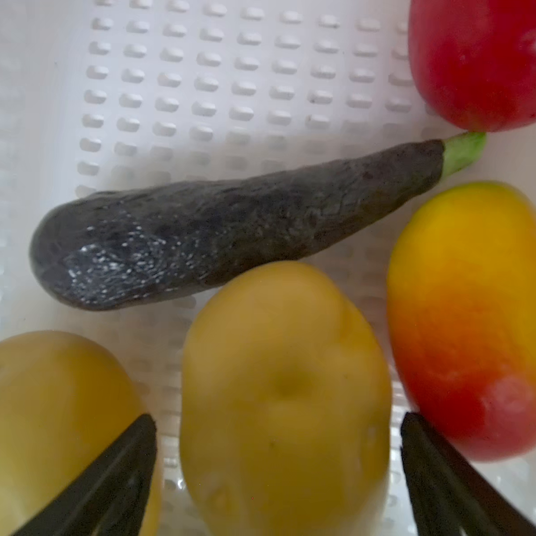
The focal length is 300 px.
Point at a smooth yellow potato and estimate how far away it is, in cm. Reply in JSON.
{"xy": [284, 434], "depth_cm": 7.4}
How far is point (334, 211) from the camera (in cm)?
9.7
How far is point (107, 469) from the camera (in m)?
0.071
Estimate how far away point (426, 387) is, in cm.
8.9
